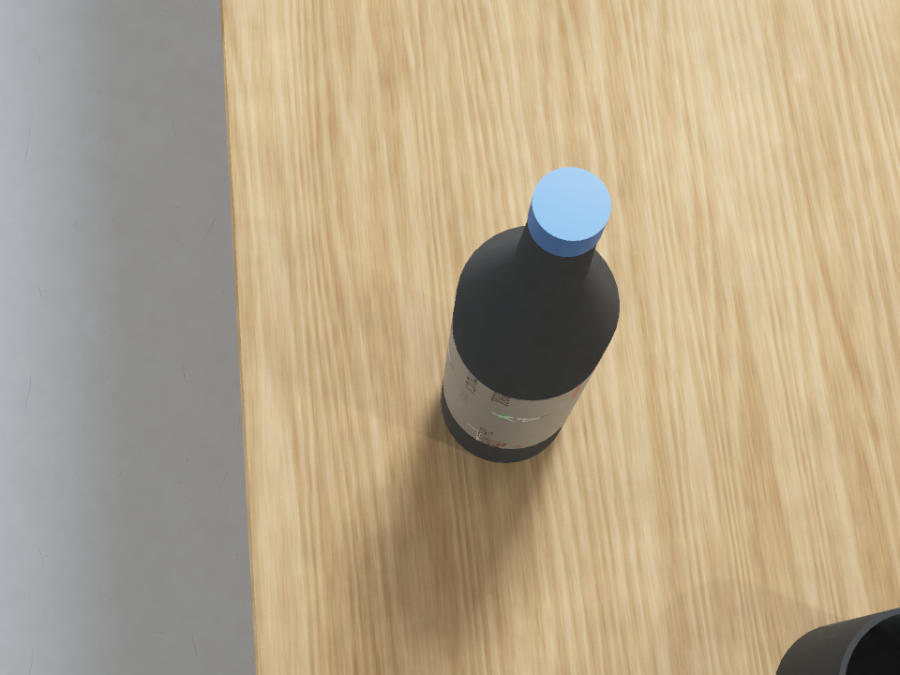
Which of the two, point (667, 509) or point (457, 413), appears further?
point (667, 509)

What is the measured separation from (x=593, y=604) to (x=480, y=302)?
0.248 metres

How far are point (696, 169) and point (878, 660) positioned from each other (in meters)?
0.317

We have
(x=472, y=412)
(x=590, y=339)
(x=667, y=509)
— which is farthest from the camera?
(x=667, y=509)

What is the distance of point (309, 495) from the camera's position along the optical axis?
0.748 metres

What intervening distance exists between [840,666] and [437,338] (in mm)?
297

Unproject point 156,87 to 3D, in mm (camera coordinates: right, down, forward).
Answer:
(-413, -351, 1801)

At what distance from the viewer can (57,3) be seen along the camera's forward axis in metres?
1.833

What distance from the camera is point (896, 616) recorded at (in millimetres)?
659

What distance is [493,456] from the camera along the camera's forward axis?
74.4cm

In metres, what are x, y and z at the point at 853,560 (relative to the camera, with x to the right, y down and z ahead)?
(0.236, 0.130, 0.751)

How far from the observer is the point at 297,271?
0.788 meters

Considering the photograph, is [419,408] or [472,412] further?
[419,408]

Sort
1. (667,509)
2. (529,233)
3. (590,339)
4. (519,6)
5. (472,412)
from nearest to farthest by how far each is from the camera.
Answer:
1. (529,233)
2. (590,339)
3. (472,412)
4. (667,509)
5. (519,6)

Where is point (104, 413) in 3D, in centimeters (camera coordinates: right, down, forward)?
(-44.7, 9.9, 166.1)

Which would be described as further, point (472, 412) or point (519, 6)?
point (519, 6)

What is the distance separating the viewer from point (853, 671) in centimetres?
72.8

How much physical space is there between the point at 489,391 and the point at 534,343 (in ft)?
0.215

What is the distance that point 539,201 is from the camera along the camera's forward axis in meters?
0.482

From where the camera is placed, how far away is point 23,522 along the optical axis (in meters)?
1.615

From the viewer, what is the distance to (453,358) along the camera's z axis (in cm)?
64.4

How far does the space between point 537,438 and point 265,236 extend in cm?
21.9

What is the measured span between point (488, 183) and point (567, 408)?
0.660 ft
